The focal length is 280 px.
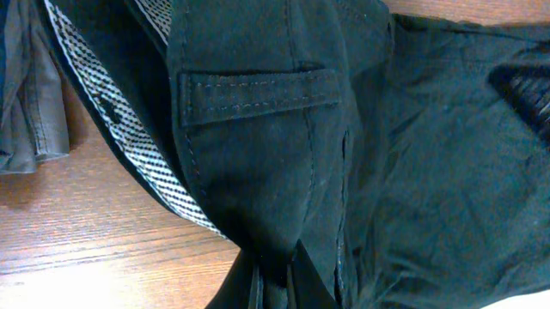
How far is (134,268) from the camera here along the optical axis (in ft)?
0.812

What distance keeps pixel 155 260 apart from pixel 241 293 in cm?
22.5

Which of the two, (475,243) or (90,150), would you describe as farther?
(475,243)

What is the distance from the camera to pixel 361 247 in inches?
10.44

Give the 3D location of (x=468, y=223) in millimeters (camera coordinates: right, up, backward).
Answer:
(196, -69, -281)

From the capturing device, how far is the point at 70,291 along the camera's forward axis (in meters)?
0.239

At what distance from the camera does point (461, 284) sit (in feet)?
0.930

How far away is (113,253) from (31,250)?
6.3 centimetres

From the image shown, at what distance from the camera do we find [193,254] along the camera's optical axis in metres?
0.257

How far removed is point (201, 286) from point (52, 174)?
0.525ft

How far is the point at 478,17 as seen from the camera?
291mm

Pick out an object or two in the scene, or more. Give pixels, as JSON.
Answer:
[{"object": "checked whitish waistband strip", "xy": [130, 146]}, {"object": "stitched pocket welt", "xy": [259, 89]}]

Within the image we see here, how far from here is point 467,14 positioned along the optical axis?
287 mm

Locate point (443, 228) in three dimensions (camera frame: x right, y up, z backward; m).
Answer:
(0.168, -0.074, -0.278)

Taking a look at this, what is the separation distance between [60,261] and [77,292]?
31mm

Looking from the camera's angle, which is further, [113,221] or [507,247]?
[507,247]

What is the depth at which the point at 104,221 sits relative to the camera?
0.784ft
